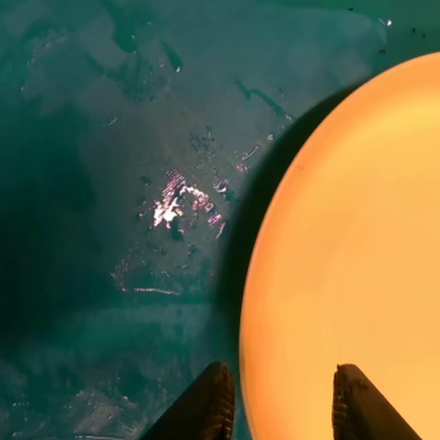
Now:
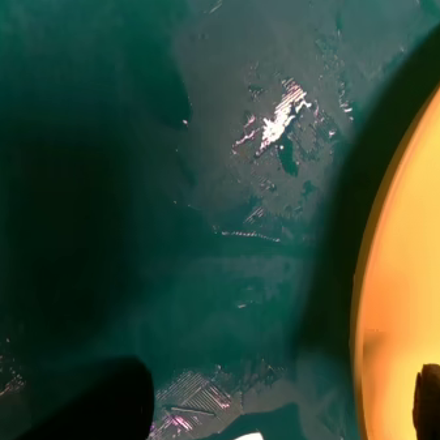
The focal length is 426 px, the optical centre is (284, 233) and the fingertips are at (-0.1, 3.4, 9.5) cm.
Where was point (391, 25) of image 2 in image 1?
[249, 127]
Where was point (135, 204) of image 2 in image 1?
[51, 270]
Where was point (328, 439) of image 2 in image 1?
out of view
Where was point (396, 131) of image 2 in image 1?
[261, 203]
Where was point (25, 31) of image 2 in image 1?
out of view
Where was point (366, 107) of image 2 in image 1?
[238, 189]
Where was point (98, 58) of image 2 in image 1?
[20, 162]
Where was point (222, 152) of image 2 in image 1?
[121, 227]
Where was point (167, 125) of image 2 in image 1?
[76, 209]
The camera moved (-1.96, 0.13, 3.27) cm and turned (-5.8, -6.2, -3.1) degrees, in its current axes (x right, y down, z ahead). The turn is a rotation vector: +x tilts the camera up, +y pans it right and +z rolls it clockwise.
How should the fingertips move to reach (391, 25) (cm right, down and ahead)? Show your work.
In image 1: (249, 127)
Lens distortion: small
With the camera's turn undone = (249, 127) rotated by (5.8, 6.2, 3.1) degrees = (302, 80)
Disparity in x = 302 - 391 = -89 px
Pixels from centre = 302 - 284 = 18 px
Depth = (focal length × move right - pixels from centre × move ahead) / disparity = (426 × (-1.96) - 18 × 3.27) / (-89) = (-834.96 - 58.86) / (-89) = -893.82 / (-89) = 10.0 cm
Right of the camera = (x - centre x) × depth / focal length = (391 - 284) × 10.0 / 426 = 2.5 cm
Down from the camera = (y - centre y) × depth / focal length = (25 - 233) × 10.0 / 426 = -4.9 cm
From the fingertips = (right, down, depth) - fingertips = (2.5, -4.9, 10.0) - (-0.1, 3.4, 9.5) = (2.6, -8.3, 0.5) cm
If I closed now, would that point be between the fingertips? no
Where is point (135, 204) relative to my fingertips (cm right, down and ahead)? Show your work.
In image 1: (51, 270)
Lens distortion: small
With the camera's turn undone = (51, 270) rotated by (5.8, 6.2, 3.1) degrees = (108, 215)
Disparity in x = 108 - 135 = -27 px
Pixels from centre = 108 - 284 = -176 px
Depth = (focal length × move right - pixels from centre × move ahead) / disparity = (426 × (-1.96) - (-176) × 3.27) / (-27) = (-834.96 - (-575.52)) / (-27) = -259.44 / (-27) = 9.6 cm
Right of the camera = (x - centre x) × depth / focal length = (135 - 284) × 9.6 / 426 = -3.4 cm
Down from the camera = (y - centre y) × depth / focal length = (204 - 233) × 9.6 / 426 = -0.7 cm
From the fingertips = (right, down, depth) - fingertips = (-3.4, -0.7, 9.6) - (-0.1, 3.4, 9.5) = (-3.3, -4.1, 0.1) cm
If I closed now, would that point be between the fingertips? no
